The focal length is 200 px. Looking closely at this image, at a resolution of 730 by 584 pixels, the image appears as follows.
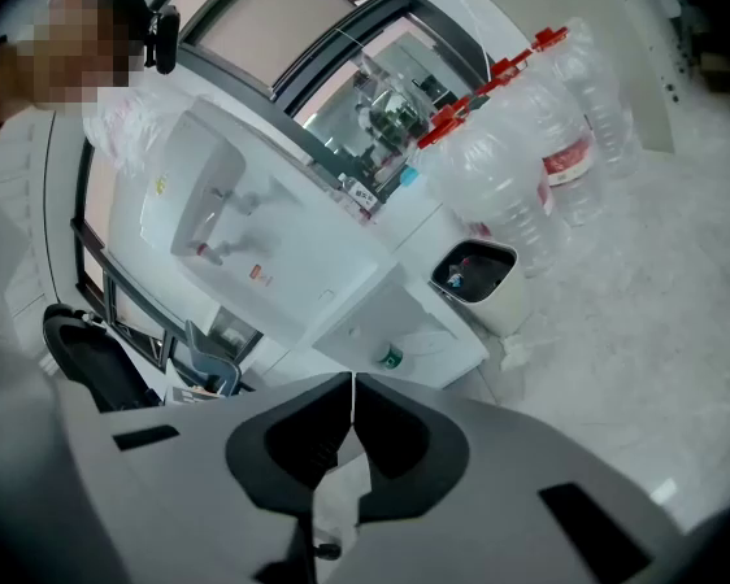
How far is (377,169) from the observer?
38.20 inches

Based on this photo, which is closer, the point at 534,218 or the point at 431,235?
the point at 534,218

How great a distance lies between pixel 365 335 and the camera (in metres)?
0.51

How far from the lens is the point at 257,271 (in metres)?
0.34

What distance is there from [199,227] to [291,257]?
0.606ft

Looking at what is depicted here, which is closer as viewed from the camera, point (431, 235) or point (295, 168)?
point (295, 168)

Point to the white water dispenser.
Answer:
(269,240)

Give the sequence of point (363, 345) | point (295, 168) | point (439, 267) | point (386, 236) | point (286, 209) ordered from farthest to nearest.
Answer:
point (386, 236)
point (439, 267)
point (363, 345)
point (286, 209)
point (295, 168)

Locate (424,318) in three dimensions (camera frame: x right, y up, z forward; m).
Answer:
(0.163, -0.074, 0.530)

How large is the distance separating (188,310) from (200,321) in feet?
0.41

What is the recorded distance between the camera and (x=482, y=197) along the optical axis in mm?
391

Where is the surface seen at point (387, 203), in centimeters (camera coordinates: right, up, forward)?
(9.8, 37.6, 78.3)

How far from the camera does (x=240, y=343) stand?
1.53 m

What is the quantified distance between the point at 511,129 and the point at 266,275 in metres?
0.61

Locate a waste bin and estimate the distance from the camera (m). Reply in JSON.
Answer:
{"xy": [479, 274], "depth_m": 0.513}

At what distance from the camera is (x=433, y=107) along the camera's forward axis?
570 mm

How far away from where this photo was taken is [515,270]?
0.36 metres

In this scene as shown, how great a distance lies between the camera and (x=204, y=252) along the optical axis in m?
0.27

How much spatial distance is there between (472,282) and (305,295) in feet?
1.47
